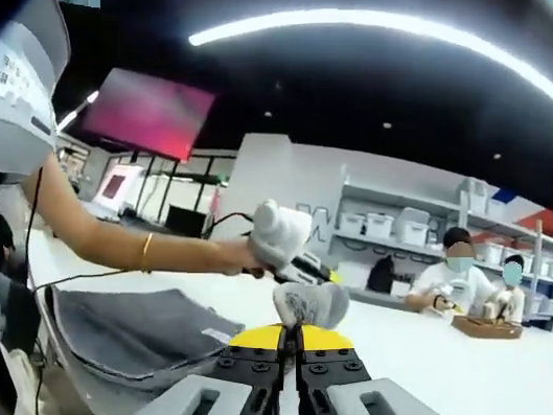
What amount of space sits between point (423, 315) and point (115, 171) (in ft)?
6.083

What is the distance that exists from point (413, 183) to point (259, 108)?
8.150 feet

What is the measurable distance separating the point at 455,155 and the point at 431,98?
109.6 cm

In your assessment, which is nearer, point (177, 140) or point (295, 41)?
point (177, 140)

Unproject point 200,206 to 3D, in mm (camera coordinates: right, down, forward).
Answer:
(-1502, -36, 4196)

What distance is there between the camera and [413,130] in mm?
2327

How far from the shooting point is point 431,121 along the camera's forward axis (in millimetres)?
2043

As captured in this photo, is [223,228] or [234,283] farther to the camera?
[223,228]

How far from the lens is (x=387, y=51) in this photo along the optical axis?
1488mm

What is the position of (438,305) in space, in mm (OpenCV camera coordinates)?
(934, 547, 929)

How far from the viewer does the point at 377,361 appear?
0.347 m

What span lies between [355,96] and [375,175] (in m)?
1.244

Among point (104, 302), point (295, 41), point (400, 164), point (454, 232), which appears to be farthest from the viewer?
point (400, 164)

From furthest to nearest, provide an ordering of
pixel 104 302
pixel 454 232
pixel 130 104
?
pixel 454 232
pixel 130 104
pixel 104 302

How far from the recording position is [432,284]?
3.698 feet

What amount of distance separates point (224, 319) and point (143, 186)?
211.19 inches

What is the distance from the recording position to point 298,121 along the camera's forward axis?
3066 mm

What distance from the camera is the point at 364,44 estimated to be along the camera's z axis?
1.525 metres

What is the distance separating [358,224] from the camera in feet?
8.075

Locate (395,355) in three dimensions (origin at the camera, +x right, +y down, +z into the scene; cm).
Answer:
(28.0, 34.3, 37.7)

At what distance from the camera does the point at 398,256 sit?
2614 millimetres

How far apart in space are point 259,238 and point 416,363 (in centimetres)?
45.6

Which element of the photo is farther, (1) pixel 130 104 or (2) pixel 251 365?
(1) pixel 130 104
